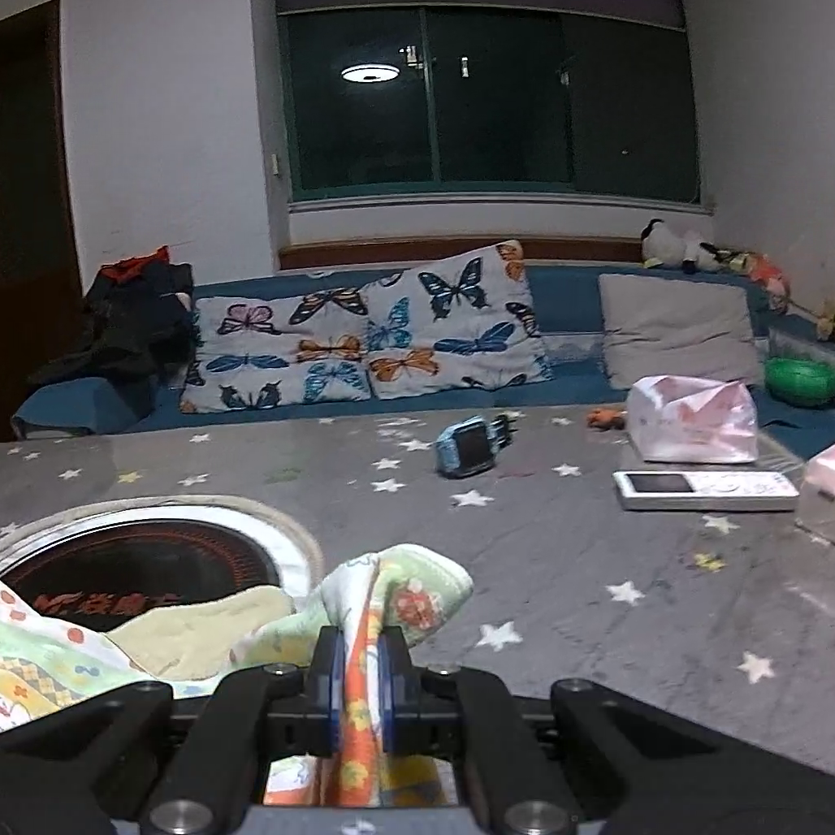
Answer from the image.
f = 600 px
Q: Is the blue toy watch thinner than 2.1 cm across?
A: No.
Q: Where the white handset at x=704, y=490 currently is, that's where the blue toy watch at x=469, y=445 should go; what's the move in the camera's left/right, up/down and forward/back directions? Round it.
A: 18 cm right, then 4 cm down, then 9 cm back.
